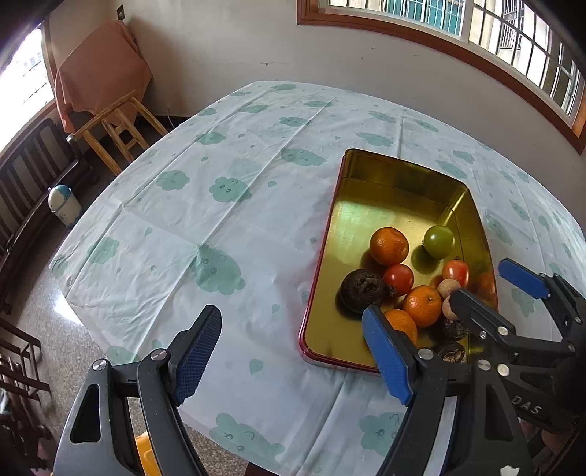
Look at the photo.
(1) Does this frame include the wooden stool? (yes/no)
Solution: yes
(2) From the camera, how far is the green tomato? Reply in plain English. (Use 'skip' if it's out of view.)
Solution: The distance from the camera to the green tomato comes out to 19.8 cm.
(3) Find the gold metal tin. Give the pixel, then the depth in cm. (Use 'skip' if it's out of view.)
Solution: (385,194), 27.2 cm
